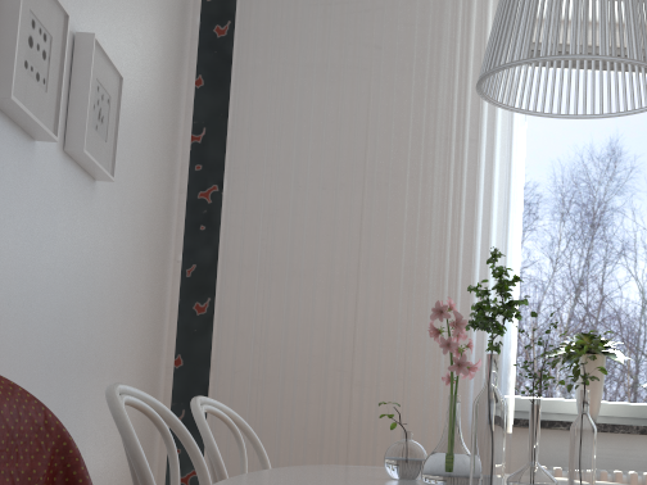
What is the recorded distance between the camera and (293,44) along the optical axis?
4045 millimetres

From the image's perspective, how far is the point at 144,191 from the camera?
3.46 m

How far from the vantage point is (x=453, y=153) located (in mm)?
3960

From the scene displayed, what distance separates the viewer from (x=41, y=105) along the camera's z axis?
2.25 metres

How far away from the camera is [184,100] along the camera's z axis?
407 centimetres

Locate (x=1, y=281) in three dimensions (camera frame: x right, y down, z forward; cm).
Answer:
(-61, 8, 218)

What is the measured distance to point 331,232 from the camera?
13.0ft

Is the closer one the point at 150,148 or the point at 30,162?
the point at 30,162

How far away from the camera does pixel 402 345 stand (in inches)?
152

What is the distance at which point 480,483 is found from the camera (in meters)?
1.86

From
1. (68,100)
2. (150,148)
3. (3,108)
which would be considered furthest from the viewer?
(150,148)

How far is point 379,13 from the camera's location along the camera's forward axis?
13.4ft

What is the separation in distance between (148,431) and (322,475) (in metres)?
1.63

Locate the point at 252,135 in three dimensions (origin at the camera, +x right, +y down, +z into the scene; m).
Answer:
(-0.25, -0.37, 3.99)

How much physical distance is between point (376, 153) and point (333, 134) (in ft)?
0.54

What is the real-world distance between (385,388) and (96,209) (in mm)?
1355

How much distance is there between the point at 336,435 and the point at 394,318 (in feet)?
1.46

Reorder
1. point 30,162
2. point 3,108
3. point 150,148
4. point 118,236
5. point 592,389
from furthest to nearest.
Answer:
1. point 592,389
2. point 150,148
3. point 118,236
4. point 30,162
5. point 3,108

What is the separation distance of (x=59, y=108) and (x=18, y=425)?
1032mm

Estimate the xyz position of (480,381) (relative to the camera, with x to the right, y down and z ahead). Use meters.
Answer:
(0.54, 0.48, 3.85)

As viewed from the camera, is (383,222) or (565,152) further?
(565,152)

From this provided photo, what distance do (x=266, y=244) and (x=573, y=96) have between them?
1.33 metres
